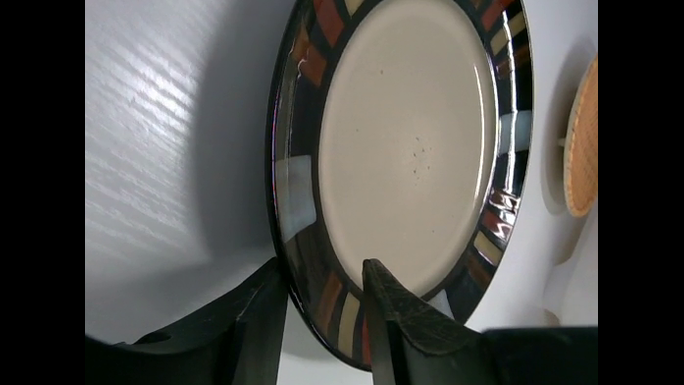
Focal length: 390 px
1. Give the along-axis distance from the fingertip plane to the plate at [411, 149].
~0.070 metres
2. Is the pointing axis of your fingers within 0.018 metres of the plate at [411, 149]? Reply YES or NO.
NO
